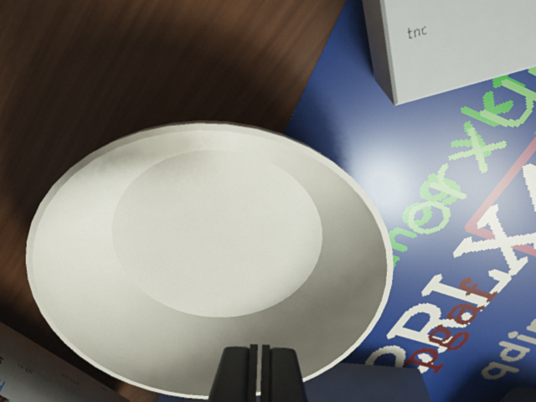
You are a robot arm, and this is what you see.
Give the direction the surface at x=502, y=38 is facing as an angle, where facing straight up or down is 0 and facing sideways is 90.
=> 0°
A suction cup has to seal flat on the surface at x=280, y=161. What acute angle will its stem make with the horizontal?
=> 47°
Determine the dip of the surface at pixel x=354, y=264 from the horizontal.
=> 51°
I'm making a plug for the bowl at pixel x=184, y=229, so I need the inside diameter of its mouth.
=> 0.11 m
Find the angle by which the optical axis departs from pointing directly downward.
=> 33°
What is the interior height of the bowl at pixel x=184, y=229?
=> 0.02 m
